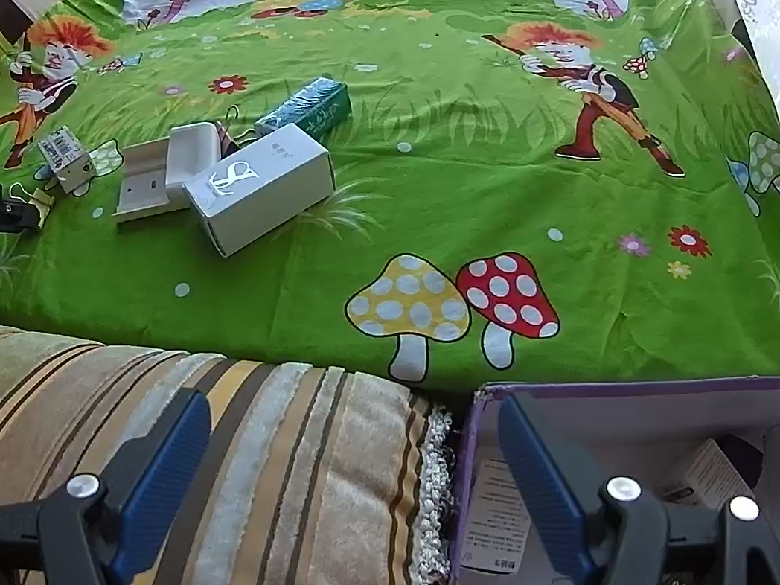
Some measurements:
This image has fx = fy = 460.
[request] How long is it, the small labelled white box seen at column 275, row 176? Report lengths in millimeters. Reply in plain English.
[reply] That's around 84 mm.
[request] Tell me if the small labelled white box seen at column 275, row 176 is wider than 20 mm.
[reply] Yep
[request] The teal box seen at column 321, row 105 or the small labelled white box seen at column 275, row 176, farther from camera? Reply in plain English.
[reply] the teal box
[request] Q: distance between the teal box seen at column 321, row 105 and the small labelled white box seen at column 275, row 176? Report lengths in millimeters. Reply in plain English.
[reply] It's about 86 mm.
